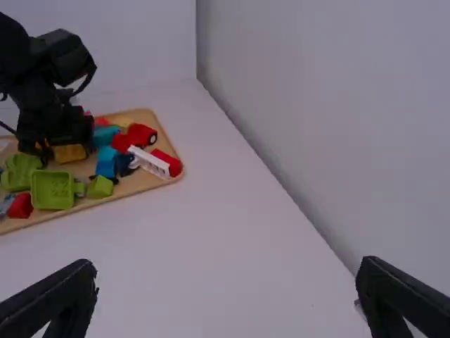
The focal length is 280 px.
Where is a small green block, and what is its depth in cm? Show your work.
Location: (100, 186)
Edge pixels: (88, 184), (112, 192)
Apparent size = sqrt((112 - 88)**2 + (192 - 184)**2) = 25 px
True size ~ 4.4 cm
Distance from the camera = focal length * true size / apparent size = 280 * 4.4 / 25 = 49.3 cm
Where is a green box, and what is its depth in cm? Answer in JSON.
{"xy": [52, 189], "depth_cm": 47.1}
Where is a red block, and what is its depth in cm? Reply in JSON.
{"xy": [168, 160], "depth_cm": 53.7}
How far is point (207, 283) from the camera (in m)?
0.41
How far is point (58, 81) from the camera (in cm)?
42.1
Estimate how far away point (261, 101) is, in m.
0.60
